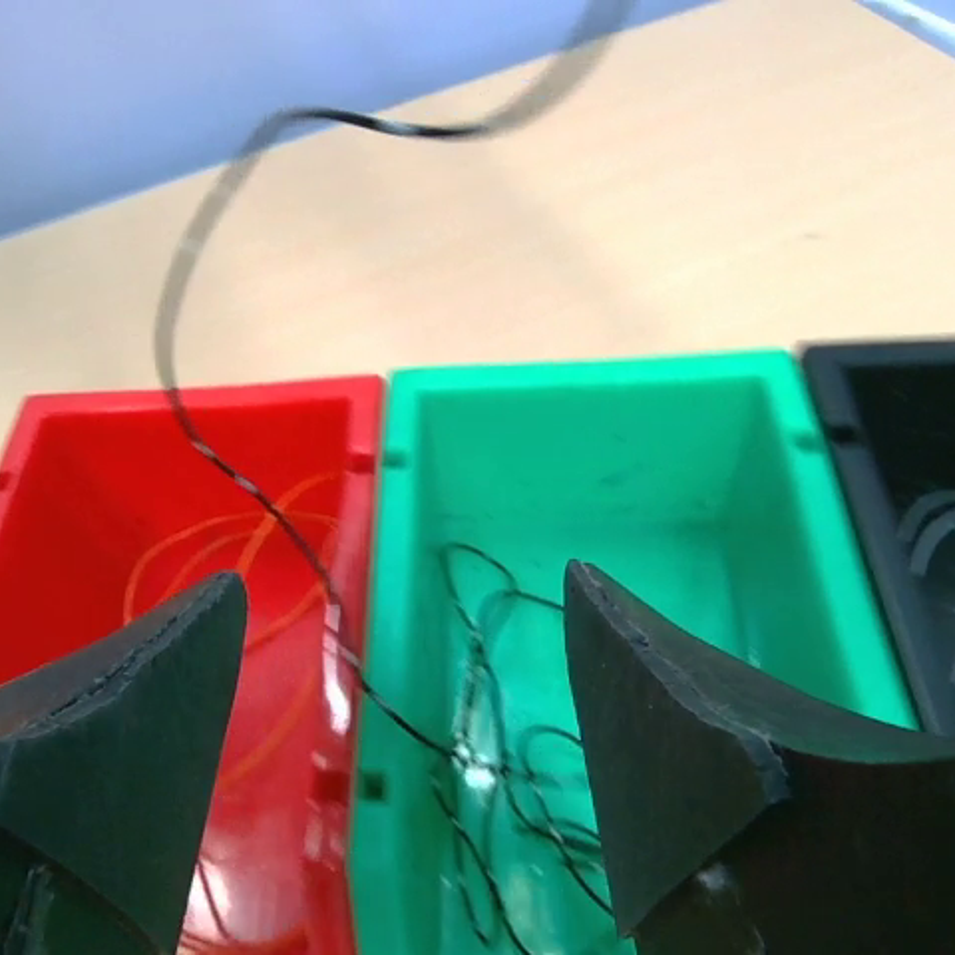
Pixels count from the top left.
Does the black bin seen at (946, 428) lie closer than 100 millimeters to the tips of the claw? (Y/N)
N
